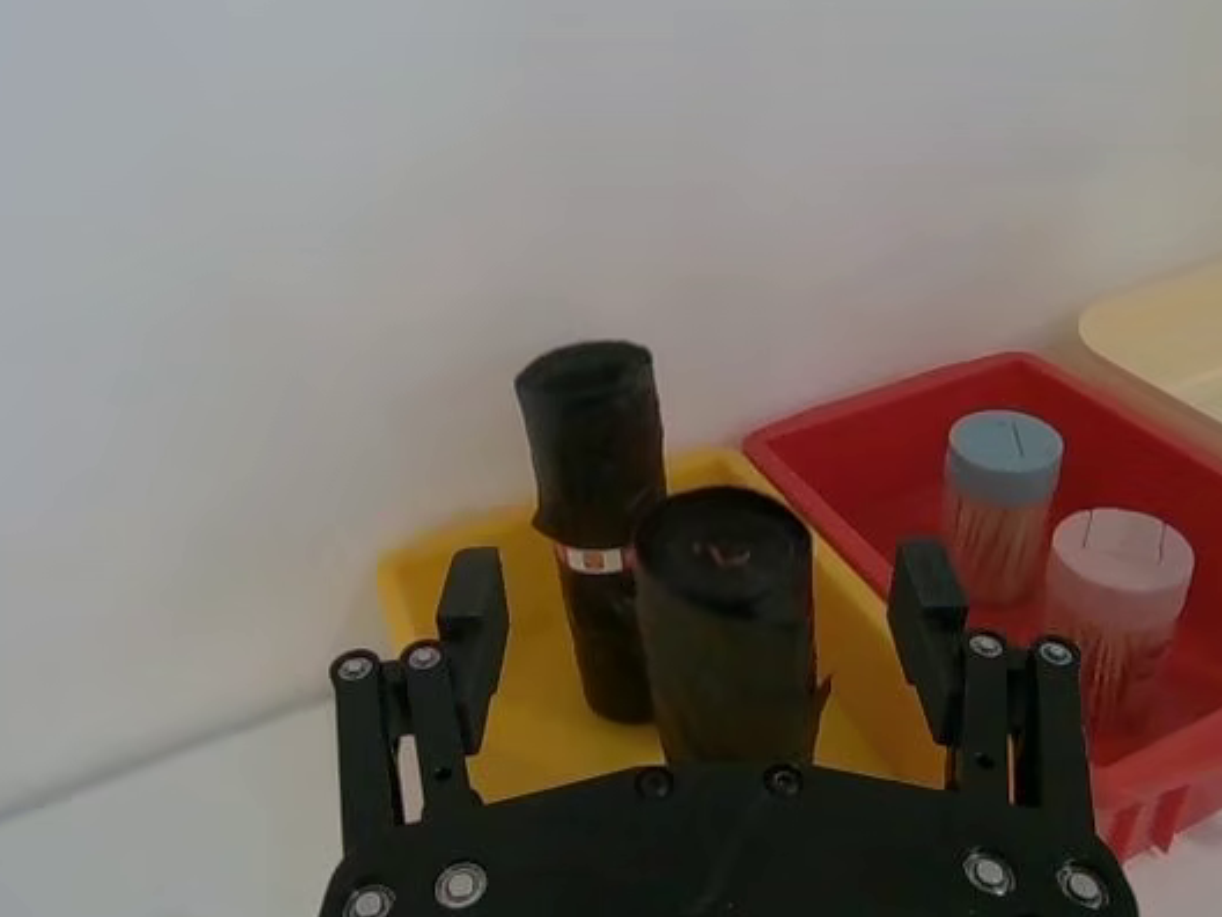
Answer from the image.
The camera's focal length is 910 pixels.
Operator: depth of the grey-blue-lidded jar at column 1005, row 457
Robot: It's roughly 40.1 centimetres from the lens.
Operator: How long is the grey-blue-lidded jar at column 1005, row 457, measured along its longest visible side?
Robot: Estimated 9.0 centimetres.
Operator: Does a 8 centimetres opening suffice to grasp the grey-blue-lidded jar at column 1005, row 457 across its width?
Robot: Yes.
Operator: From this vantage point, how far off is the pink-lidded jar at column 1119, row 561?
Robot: It's about 33.4 centimetres away.
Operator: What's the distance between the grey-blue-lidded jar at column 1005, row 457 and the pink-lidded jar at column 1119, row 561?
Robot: Somewhere around 8.0 centimetres.
